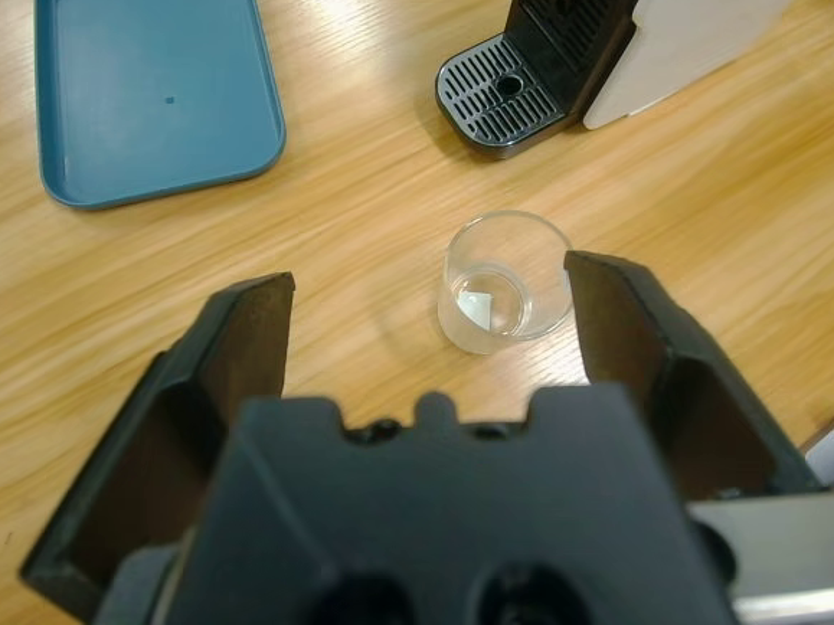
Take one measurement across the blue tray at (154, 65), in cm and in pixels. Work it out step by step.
Real size ≈ 17.3 cm
Edge pixels: (35, 91), (265, 42)
Apparent size = √((265 − 35)² + (91 − 42)²) = 235 px
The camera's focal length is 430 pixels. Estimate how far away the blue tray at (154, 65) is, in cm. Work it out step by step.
Distance from the camera = focal length × real size / apparent size = 430 × 17.3 / 235 = 31.7 cm
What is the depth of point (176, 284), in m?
0.291
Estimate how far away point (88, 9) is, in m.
0.337
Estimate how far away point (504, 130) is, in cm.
30.5
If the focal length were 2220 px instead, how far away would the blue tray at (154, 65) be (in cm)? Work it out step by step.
Distance from the camera = focal length × real size / apparent size = 2220 × 17.3 / 235 = 163.4 cm
